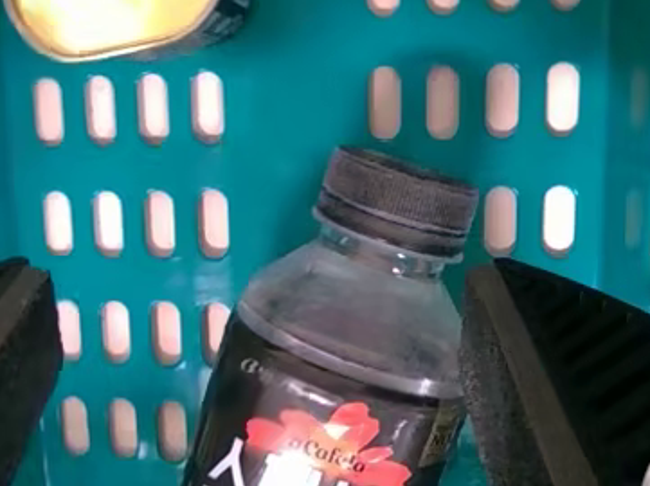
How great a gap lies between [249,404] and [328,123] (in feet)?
0.309

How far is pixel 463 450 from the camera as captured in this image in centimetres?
23.7

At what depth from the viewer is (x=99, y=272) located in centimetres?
23.7

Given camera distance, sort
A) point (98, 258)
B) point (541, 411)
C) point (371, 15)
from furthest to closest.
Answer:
point (98, 258) > point (371, 15) > point (541, 411)

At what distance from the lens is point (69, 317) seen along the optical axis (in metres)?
0.241

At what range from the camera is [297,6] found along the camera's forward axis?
8.42 inches

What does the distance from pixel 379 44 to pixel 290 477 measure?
128mm

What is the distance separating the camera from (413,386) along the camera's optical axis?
165 millimetres

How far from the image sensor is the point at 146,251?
0.770 feet

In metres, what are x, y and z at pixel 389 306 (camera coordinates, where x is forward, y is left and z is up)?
(0.171, -0.016, -0.015)

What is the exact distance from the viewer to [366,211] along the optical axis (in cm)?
17.0

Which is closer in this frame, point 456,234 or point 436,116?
point 456,234

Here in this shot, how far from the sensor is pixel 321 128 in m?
0.221

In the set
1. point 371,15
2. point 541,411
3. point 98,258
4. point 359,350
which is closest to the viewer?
point 541,411

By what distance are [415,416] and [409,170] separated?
5.9cm

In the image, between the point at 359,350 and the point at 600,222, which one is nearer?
the point at 359,350

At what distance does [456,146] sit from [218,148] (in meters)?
0.075

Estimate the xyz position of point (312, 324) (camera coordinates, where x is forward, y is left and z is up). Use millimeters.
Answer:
(168, 3, -19)

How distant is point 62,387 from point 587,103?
19.9cm

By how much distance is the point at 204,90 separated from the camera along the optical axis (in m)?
0.222

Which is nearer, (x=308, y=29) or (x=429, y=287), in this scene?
(x=429, y=287)

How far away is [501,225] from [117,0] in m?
0.130

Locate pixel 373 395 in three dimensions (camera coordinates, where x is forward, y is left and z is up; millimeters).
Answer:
(163, -11, -35)
